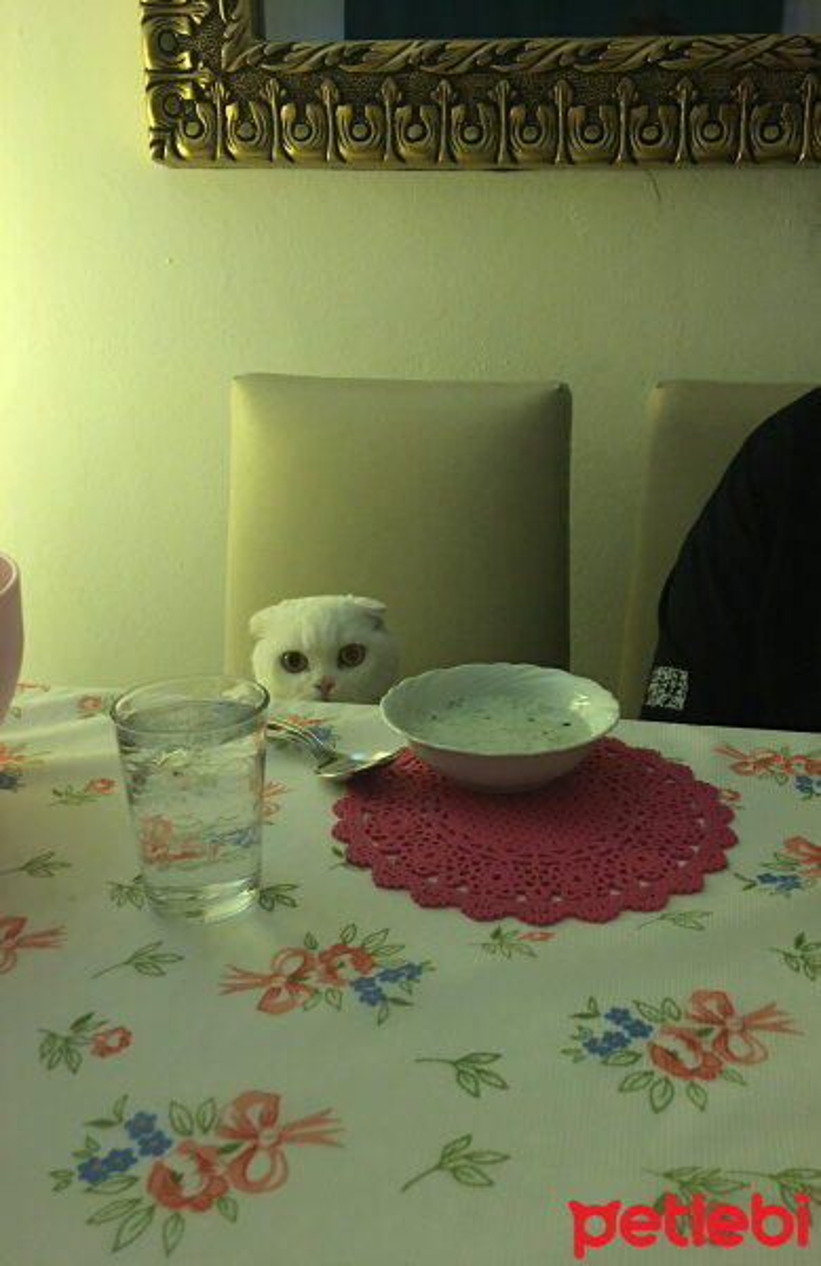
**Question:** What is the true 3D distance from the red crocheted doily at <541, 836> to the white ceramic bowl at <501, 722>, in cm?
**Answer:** 15.8

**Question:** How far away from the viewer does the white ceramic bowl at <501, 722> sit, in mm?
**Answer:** 1400

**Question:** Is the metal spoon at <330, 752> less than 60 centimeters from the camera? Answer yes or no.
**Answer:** no

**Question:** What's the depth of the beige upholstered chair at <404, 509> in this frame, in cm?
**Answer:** 201.6

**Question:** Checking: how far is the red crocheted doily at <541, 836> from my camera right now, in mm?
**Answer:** 1262

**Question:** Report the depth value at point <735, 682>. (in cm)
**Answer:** 187.3

